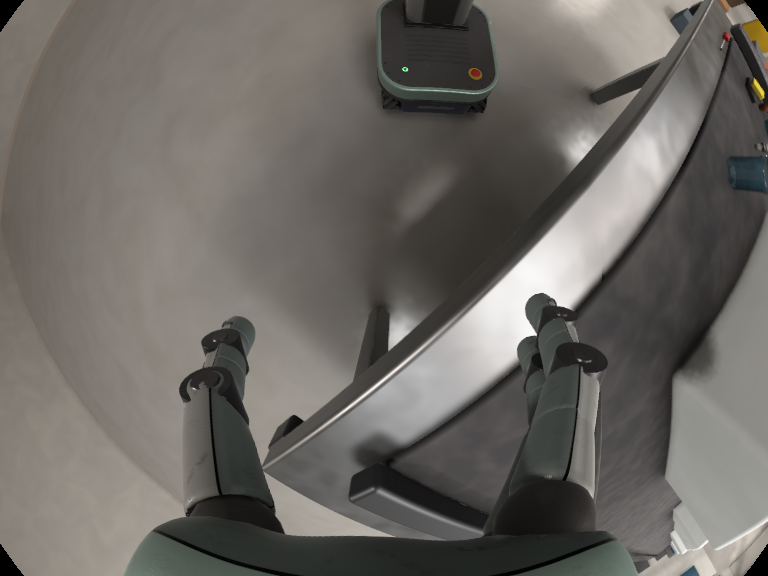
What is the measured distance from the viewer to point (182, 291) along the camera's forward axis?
123.1cm

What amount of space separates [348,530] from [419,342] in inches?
104.03

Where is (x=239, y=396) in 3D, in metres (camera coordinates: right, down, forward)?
(-0.048, 0.036, 0.080)

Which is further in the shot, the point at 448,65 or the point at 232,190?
the point at 232,190

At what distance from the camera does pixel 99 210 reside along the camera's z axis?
3.644ft

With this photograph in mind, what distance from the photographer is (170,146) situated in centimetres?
101.6

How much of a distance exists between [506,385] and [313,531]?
2847mm

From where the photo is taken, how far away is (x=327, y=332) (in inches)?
49.23

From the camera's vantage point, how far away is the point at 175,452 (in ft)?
5.503

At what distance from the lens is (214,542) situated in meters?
0.022

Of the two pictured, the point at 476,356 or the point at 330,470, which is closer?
the point at 476,356

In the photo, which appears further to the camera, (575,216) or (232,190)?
(232,190)

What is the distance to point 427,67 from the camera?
707mm

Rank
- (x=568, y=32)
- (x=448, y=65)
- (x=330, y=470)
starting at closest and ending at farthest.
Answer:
(x=330, y=470) → (x=448, y=65) → (x=568, y=32)

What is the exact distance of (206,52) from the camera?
0.866 meters

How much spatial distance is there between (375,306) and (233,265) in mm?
700

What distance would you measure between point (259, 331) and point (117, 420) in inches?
97.55

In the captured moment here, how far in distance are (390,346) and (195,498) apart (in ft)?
4.080

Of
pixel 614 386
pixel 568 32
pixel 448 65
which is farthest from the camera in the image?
pixel 568 32

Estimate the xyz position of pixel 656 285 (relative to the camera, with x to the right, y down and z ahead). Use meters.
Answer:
(0.350, -0.003, 0.234)

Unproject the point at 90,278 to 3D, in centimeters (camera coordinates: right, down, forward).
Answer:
(-221.3, -7.2, 125.1)

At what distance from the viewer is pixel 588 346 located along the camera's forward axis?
0.069 meters

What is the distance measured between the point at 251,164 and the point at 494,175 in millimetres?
1048
